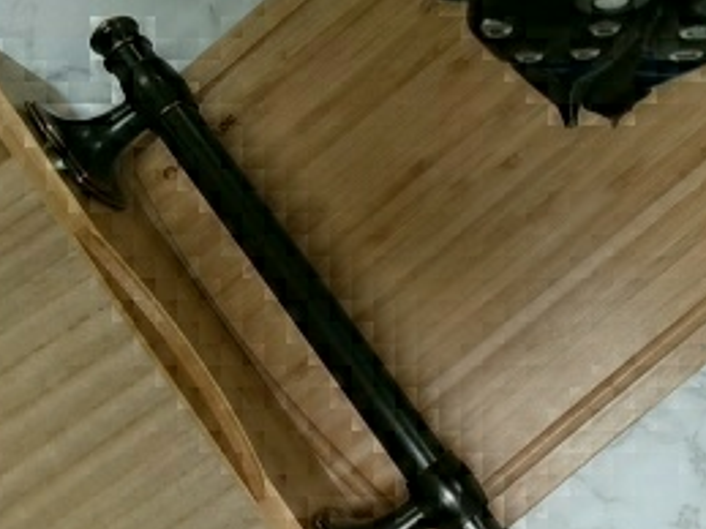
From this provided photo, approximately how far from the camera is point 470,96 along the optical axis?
0.44 metres

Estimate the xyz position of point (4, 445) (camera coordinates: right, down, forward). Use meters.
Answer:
(-0.182, 0.095, 0.457)

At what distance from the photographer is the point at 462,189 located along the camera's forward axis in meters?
0.44

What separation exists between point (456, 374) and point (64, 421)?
0.678 ft

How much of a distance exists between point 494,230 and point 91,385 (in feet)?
0.74

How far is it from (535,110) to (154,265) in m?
0.21

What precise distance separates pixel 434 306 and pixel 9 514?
9.65 inches

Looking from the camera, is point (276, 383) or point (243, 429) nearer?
point (243, 429)

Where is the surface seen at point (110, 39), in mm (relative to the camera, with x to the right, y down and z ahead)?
(-114, -106, 408)

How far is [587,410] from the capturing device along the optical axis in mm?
414

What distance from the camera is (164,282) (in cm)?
40.7

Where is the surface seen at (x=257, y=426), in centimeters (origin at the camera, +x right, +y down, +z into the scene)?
(-4.2, 7.2, 37.9)

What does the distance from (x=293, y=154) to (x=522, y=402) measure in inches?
7.02

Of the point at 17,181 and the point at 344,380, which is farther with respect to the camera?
the point at 17,181

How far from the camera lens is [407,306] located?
435mm

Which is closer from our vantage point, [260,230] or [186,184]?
[260,230]

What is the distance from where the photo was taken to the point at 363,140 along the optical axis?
1.479ft

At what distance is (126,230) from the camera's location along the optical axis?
1.356 ft

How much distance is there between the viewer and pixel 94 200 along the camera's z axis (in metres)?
0.40

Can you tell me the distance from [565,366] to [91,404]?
24.7 centimetres

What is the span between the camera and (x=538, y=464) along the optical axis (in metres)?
0.41
